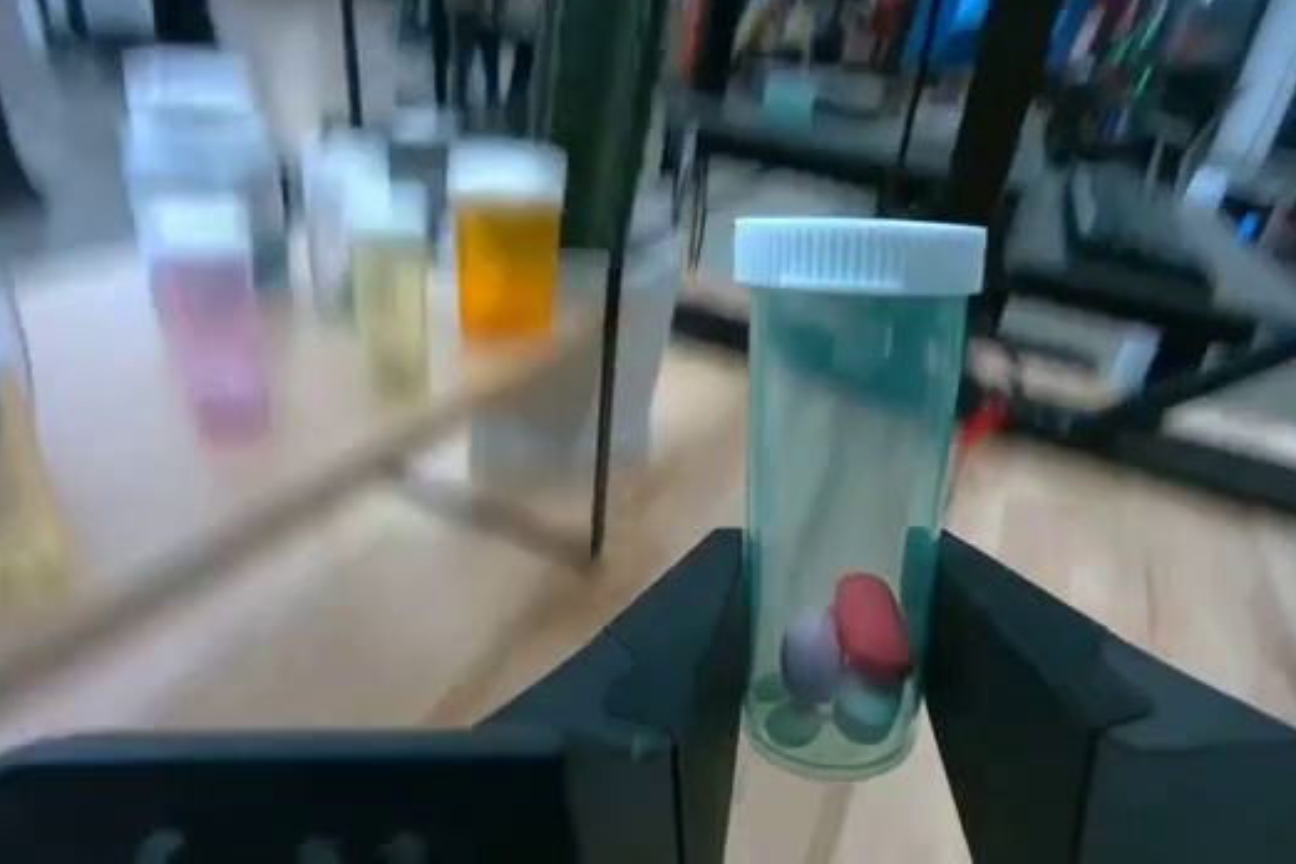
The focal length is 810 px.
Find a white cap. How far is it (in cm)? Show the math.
Position in the image: (867, 256)
Opposite edges: (736, 256), (984, 256)
Span in pixels = 984 − 736 = 248 px
Actual span ≈ 2.6 cm
Depth = focal length × actual span / span in pixels = 810 × 2.6 / 248 = 8.5 cm
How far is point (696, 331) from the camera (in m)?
0.712
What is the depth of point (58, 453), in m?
0.228
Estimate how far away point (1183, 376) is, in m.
0.592
